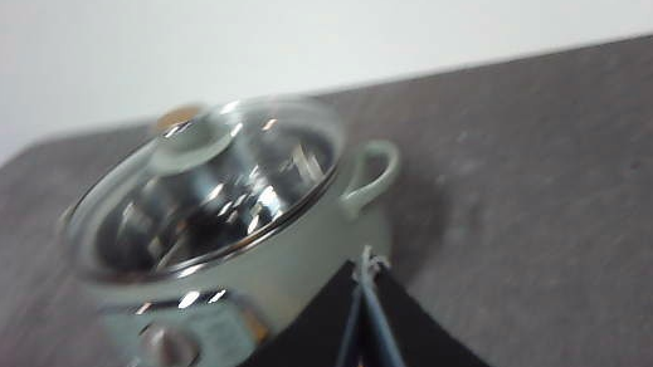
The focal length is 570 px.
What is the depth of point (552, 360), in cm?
38.6
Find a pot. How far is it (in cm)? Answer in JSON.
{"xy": [253, 170], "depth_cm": 53.8}
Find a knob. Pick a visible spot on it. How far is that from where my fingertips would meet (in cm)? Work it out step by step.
Where the fingertips would meet: at (368, 272), depth ~ 13.4 cm
Knob: at (166, 346), depth ~ 37.7 cm
Forward = object depth - fingertip depth = 37.7 - 13.4 = 24.3 cm
Right of the fingertips ~ -13.3 cm
Down from the fingertips ~ 9.6 cm
Total distance = sqrt(forward**2 + right**2 + down**2) = sqrt(24.3**2 + (-13.3)**2 + 9.6**2) = 29.3 cm
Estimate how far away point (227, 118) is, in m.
0.523
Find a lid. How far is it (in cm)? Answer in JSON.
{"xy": [164, 186], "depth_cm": 52.4}
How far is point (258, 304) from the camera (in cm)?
37.8
